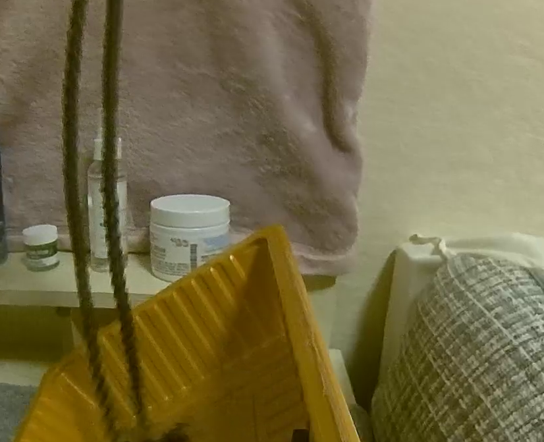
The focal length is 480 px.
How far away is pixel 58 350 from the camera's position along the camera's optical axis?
44.6 centimetres

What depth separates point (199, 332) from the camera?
33.1 centimetres

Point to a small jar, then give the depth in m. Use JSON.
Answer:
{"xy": [40, 247], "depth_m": 0.382}

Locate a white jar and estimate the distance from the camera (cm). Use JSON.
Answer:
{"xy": [188, 237], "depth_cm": 36.1}

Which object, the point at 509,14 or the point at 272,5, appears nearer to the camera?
the point at 272,5

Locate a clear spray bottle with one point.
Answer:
(97, 217)

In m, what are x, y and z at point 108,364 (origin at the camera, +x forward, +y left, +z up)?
(0.335, 0.121, -0.099)

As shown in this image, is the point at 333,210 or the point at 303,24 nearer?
the point at 303,24

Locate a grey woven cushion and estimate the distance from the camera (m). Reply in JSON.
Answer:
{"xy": [523, 382], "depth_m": 0.226}

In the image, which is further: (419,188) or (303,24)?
(419,188)

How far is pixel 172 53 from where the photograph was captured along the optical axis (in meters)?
0.385

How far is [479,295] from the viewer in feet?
0.948

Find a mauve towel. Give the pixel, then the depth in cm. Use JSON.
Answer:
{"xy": [167, 66], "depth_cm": 38.8}

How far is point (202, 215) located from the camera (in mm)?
364

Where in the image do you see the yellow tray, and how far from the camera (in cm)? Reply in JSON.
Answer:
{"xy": [220, 342], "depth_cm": 33.2}

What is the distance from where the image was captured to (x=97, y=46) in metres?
0.381

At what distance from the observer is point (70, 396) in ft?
1.026

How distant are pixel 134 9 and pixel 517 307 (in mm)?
362

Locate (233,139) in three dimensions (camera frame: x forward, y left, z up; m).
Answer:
(0.405, 0.032, 0.068)

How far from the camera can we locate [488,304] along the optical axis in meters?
0.277

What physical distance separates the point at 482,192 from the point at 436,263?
12.1 centimetres

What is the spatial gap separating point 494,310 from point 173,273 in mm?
230

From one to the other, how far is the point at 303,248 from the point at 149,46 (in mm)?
219
